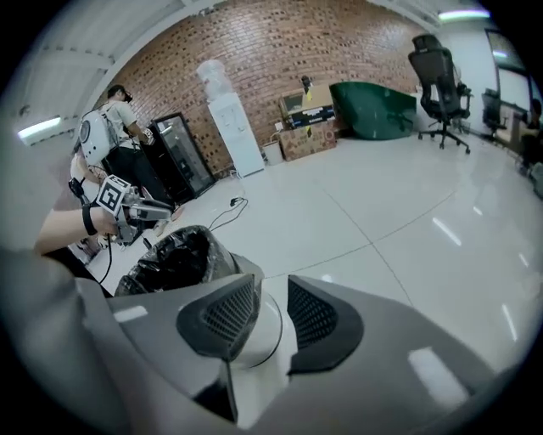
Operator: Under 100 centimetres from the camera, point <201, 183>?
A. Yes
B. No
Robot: B.
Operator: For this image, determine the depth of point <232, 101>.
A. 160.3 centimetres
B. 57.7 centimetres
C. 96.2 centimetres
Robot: C.
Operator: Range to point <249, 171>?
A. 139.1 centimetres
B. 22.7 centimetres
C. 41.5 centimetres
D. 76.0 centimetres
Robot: A.
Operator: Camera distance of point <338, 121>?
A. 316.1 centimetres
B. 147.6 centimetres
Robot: B.
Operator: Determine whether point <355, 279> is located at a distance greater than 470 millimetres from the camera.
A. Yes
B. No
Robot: B.
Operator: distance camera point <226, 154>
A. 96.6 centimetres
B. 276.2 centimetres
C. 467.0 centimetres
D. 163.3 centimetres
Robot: D.
